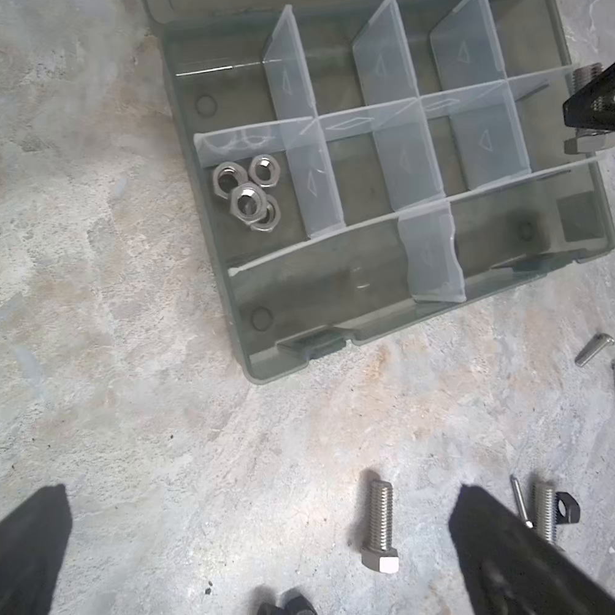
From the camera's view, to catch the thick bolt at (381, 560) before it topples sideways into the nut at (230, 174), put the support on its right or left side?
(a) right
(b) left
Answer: (b)
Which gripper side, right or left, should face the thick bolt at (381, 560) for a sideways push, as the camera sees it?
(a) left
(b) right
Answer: (b)
